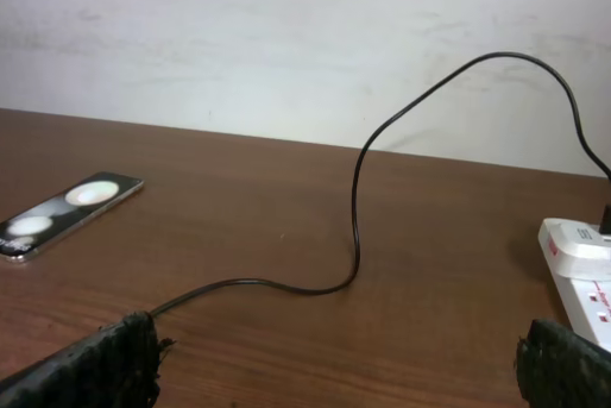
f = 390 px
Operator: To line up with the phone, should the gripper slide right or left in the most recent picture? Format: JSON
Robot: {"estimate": "left"}
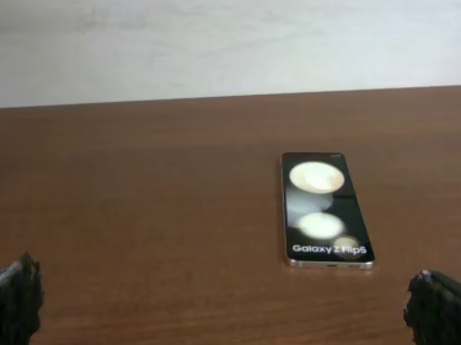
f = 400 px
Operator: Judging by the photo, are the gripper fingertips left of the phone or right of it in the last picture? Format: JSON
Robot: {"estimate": "left"}
